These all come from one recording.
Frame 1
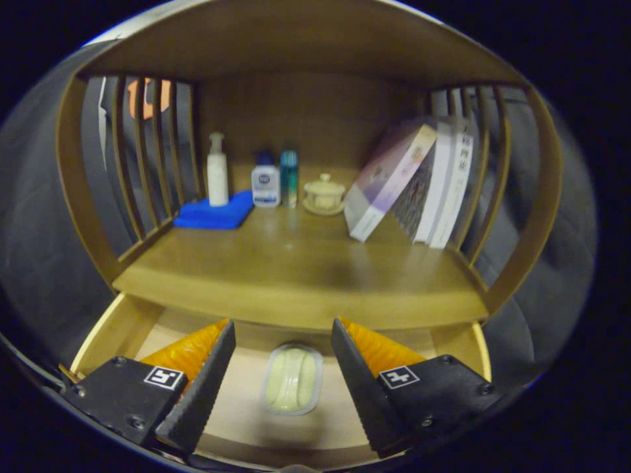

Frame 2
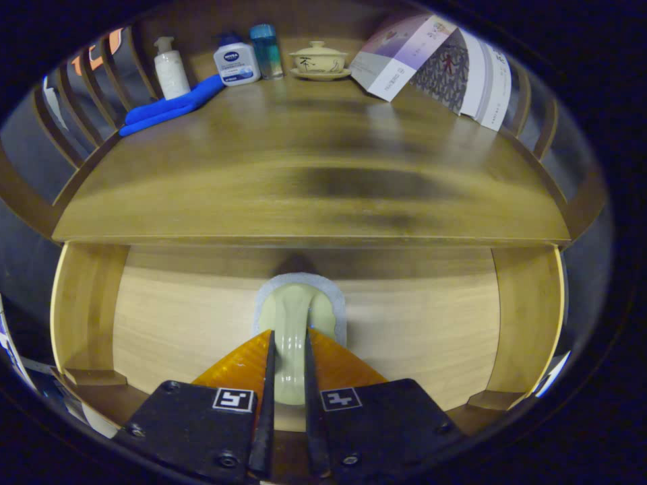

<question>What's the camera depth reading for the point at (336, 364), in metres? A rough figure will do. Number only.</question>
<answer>0.09</answer>
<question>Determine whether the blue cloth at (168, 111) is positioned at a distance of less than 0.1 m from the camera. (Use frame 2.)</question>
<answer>nope</answer>
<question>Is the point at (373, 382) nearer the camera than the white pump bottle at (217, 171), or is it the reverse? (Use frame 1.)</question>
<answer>point at (373, 382)</answer>
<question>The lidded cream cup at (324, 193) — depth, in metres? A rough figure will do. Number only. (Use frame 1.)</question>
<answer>0.39</answer>
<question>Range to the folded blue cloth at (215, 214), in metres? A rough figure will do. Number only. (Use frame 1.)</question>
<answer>0.36</answer>
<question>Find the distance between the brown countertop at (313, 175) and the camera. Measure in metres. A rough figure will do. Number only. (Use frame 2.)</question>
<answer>0.12</answer>
